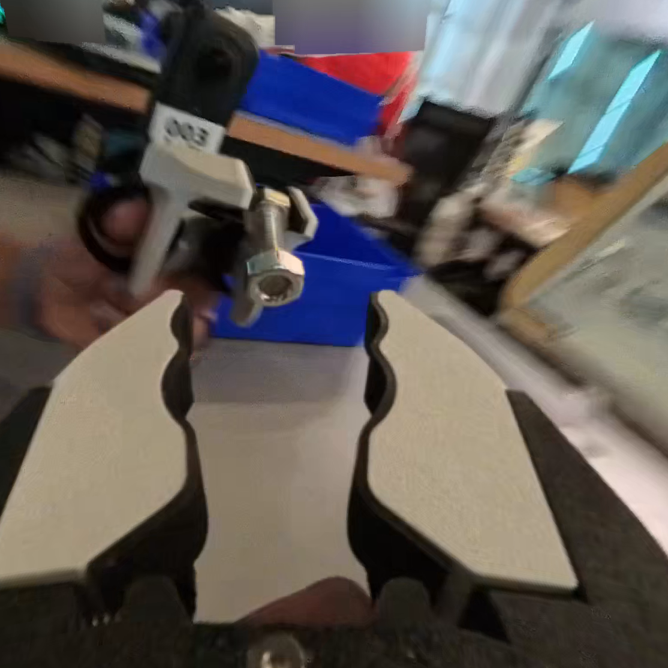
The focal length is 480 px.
Q: Please tell me the depth of the spot at pixel column 178, row 241 as seen from the camera.
A: 102 mm
B: 223 mm
A: B: 223 mm
Q: Say which is more distant from the camera: the spot at pixel column 235, row 349 or the spot at pixel column 360, row 82.
A: the spot at pixel column 360, row 82
B: the spot at pixel column 235, row 349
A: A: the spot at pixel column 360, row 82
Q: Quick sanity check: the spot at pixel column 423, row 530 more than 30 mm out from the camera?
A: Yes
B: No
A: A: Yes
Q: How far apart, point to point, are the spot at pixel column 423, row 530 and the spot at pixel column 271, row 320?
A: 278 mm
B: 569 mm
C: 397 mm
D: 814 mm
A: C: 397 mm
Q: Is it the spot at pixel column 42, row 152 or the spot at pixel column 271, row 320 that's farther from the camera?
A: the spot at pixel column 42, row 152
B: the spot at pixel column 271, row 320
A: A: the spot at pixel column 42, row 152
